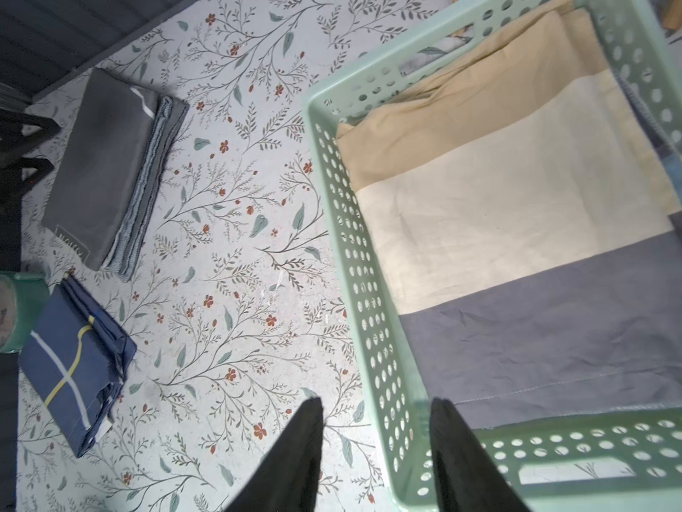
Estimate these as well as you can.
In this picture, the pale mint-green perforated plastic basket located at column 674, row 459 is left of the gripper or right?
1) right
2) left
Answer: 1) right
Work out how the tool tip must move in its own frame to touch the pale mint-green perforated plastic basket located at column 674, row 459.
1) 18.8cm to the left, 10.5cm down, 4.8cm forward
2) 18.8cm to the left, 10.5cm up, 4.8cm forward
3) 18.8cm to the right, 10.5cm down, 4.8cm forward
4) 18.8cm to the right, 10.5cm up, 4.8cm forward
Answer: 3) 18.8cm to the right, 10.5cm down, 4.8cm forward
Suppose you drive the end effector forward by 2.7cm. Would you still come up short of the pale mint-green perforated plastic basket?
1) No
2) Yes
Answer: 2) Yes
